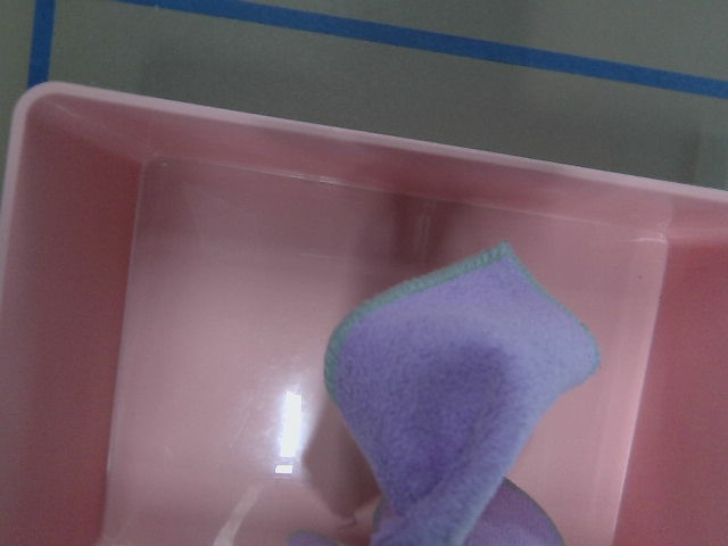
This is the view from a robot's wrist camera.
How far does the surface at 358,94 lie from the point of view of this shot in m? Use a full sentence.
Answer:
The surface at 358,94 has a depth from the camera of 0.293 m.
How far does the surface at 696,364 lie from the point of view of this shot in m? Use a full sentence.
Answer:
The surface at 696,364 has a depth from the camera of 0.282 m.
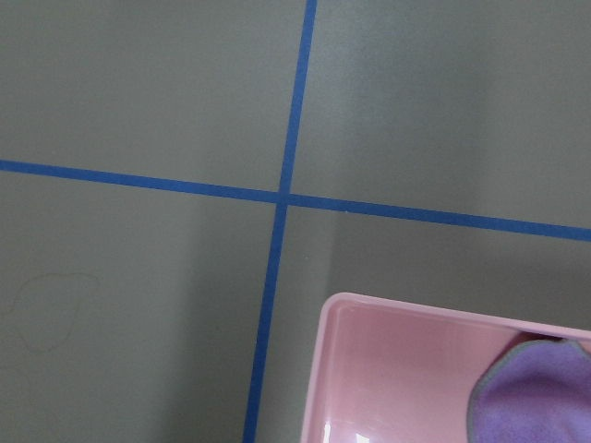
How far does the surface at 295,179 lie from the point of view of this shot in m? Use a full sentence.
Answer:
The surface at 295,179 has a depth from the camera of 0.381 m.
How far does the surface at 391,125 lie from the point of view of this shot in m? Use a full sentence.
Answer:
The surface at 391,125 has a depth from the camera of 0.379 m.
